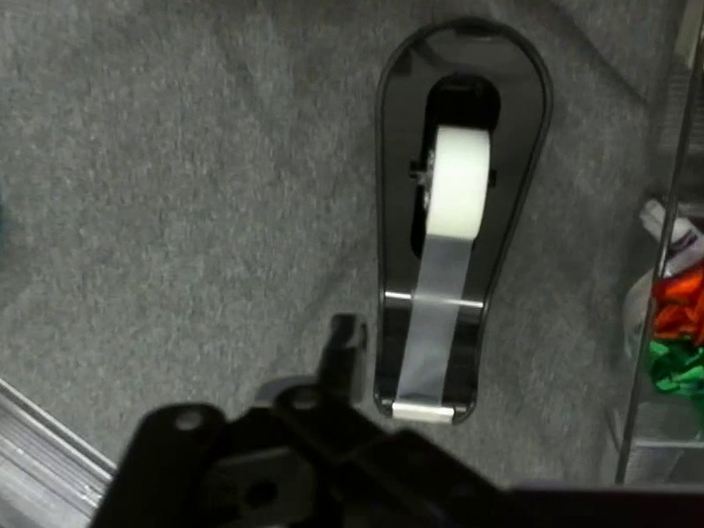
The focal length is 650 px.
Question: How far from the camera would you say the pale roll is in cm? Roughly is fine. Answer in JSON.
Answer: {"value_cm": 23}

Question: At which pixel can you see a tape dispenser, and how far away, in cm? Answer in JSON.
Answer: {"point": [509, 152], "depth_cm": 23}

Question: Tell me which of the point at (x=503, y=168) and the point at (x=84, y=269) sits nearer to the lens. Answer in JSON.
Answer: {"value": "point at (x=503, y=168)"}

